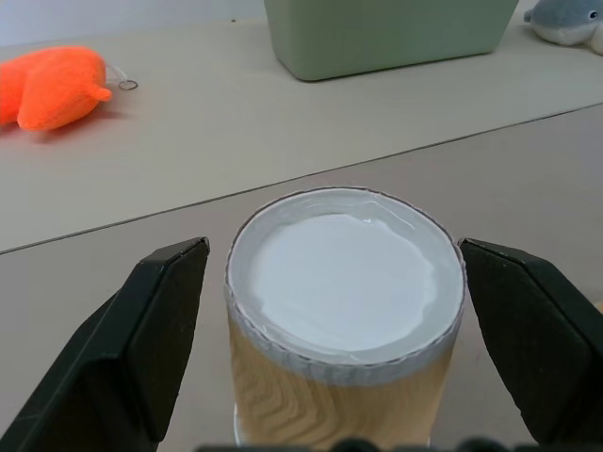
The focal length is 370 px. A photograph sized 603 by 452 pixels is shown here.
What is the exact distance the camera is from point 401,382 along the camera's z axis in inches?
2.87

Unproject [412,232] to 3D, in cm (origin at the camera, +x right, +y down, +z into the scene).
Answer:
(2.6, 0.1, 9.1)

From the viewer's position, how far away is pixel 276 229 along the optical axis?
0.09 metres

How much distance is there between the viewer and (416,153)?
271mm

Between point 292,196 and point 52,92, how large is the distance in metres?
0.29

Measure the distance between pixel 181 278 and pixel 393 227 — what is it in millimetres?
52

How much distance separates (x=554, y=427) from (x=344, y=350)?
3.9cm

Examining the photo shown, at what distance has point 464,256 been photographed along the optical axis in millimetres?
100

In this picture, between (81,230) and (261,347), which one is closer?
(261,347)

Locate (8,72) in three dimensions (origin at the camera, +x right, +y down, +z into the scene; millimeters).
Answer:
(-242, -126, 299)

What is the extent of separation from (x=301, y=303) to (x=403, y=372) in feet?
0.08

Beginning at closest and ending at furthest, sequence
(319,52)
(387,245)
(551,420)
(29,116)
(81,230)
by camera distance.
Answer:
(551,420) < (387,245) < (81,230) < (29,116) < (319,52)

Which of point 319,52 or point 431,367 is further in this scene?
point 319,52

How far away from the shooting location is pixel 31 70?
0.30 meters

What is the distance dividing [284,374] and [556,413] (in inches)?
1.92

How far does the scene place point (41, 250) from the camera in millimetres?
206

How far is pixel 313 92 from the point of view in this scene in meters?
0.36

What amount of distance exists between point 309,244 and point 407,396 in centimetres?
3.9

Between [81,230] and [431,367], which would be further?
[81,230]

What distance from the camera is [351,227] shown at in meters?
0.09

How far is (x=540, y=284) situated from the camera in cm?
7.0

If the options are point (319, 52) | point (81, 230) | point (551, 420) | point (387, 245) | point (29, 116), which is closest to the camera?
point (551, 420)

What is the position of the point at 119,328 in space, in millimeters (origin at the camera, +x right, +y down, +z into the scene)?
(-31, 17, 61)
